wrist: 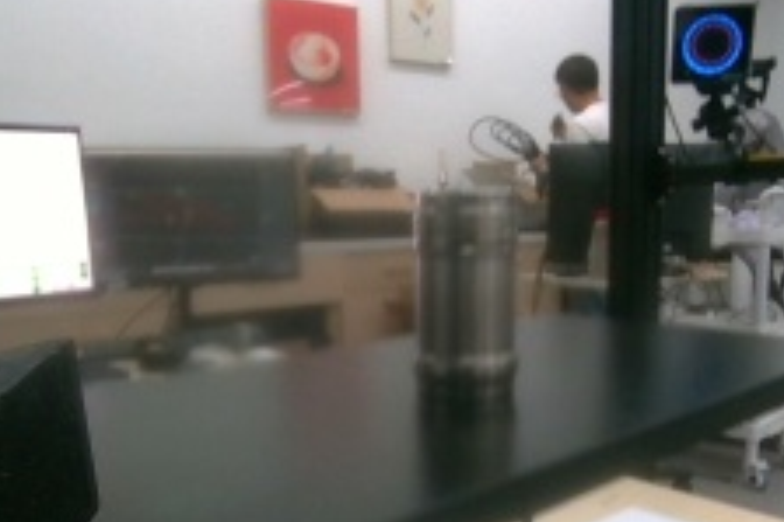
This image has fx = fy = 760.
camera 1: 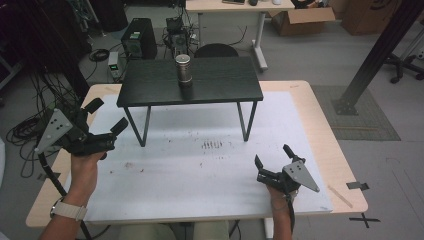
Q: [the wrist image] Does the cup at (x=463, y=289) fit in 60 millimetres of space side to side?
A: Yes.
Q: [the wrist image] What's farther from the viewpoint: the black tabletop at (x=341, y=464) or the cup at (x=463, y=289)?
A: cup
